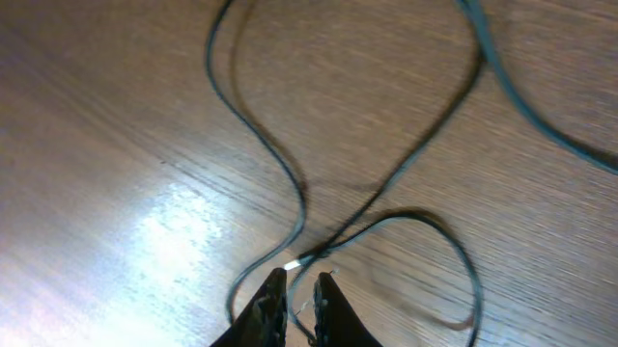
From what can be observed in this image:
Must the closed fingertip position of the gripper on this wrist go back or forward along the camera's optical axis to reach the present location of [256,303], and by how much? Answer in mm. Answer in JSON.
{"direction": "back", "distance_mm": 24}

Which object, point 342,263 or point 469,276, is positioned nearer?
point 469,276

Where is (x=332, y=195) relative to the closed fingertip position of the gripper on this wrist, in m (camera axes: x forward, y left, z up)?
(0.104, -0.016, 0.020)

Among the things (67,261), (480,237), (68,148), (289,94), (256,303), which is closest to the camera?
(256,303)

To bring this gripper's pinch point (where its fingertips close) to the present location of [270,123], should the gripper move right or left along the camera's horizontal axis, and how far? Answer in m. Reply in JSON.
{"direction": "left", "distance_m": 0.024}

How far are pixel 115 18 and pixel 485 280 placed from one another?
1.006 feet

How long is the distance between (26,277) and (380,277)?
0.407 metres

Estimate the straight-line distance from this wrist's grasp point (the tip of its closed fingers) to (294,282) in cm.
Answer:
13.7

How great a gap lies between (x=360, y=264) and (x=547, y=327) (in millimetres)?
106

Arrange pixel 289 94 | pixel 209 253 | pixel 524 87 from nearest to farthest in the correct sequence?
pixel 524 87, pixel 289 94, pixel 209 253

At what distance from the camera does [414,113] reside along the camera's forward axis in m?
0.172

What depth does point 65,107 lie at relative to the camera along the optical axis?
0.271 meters

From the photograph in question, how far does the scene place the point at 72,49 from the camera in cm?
25.3

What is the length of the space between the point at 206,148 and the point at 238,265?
9.2 centimetres

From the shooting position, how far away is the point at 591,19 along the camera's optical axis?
138 mm

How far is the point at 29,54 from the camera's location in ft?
0.893

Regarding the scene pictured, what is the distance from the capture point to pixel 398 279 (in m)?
0.196

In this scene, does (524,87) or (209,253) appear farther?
(209,253)

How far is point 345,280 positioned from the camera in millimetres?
209

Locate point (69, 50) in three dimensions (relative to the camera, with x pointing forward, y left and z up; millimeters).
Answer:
(255, 198, 102)

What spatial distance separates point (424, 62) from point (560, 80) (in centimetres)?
6.2

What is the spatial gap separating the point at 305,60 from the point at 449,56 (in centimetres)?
7.9

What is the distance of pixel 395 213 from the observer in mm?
188

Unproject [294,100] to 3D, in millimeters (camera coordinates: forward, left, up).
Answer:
(195, 10, 46)

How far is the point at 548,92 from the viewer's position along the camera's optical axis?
148 millimetres

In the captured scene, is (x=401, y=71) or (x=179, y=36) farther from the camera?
(x=179, y=36)

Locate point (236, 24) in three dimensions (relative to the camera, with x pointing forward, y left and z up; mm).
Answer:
(198, 47, 95)
